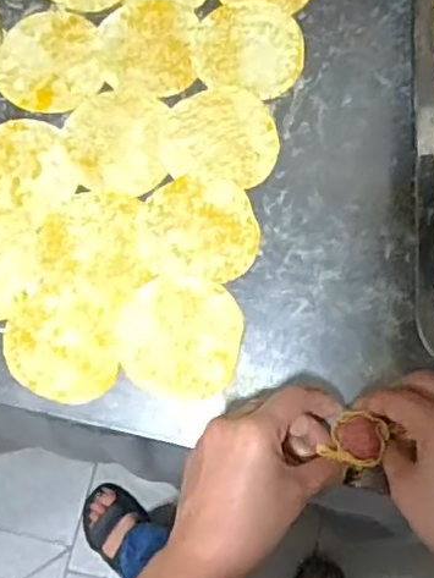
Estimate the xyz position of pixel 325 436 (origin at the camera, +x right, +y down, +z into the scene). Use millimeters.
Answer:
(66, 90, 444)

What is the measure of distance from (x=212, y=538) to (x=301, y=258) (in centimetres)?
20.4

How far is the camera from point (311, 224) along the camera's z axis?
20.19 inches

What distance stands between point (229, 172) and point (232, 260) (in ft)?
0.216

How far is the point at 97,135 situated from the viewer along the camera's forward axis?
541 millimetres

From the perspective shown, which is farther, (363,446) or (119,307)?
(119,307)

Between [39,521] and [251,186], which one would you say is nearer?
[251,186]

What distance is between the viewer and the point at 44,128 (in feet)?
1.778

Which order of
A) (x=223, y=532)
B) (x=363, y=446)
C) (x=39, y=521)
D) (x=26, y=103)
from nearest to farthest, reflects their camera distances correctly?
(x=223, y=532) < (x=363, y=446) < (x=26, y=103) < (x=39, y=521)

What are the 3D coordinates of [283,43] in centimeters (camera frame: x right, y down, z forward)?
(5.0, -18.4, 55.6)

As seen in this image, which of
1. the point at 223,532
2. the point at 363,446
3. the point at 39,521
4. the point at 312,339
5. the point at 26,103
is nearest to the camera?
the point at 223,532

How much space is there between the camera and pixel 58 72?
55.5 centimetres

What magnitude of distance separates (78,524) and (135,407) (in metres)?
0.840

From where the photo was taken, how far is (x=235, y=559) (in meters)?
0.381

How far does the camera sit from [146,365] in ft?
1.597

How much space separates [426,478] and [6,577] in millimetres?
1022

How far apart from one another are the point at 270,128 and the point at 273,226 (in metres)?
0.075

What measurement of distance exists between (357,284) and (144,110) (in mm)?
199

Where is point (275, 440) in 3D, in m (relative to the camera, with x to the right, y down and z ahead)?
(0.032, 0.083, 0.405)

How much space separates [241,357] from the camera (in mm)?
487

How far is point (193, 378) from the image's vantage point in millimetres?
486

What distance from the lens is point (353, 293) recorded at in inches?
19.67

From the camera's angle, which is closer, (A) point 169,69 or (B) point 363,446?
(B) point 363,446
